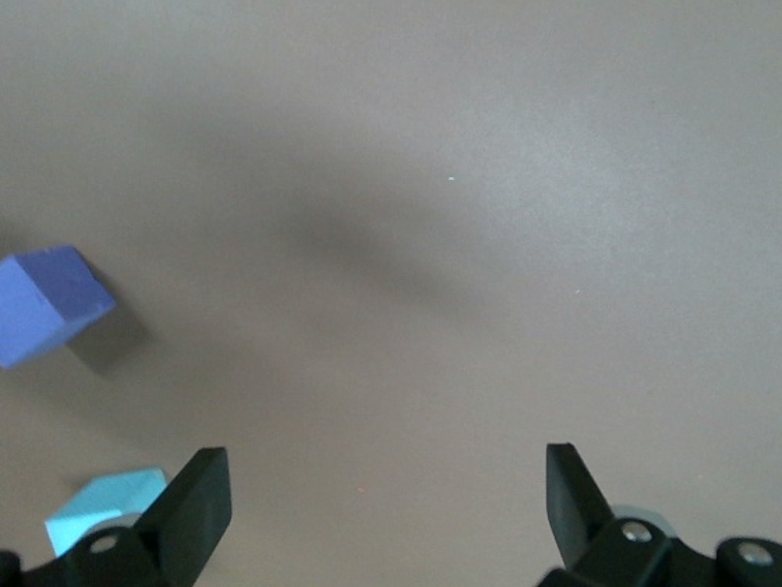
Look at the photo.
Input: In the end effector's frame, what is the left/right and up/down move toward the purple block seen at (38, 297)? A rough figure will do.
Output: left by 0.25 m and up by 0.01 m
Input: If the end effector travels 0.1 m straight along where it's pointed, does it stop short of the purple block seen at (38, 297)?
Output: yep
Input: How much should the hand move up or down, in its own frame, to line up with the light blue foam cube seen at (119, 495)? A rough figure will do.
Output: down by 0.15 m
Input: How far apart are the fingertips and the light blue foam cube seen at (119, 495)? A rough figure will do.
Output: about 0.35 m
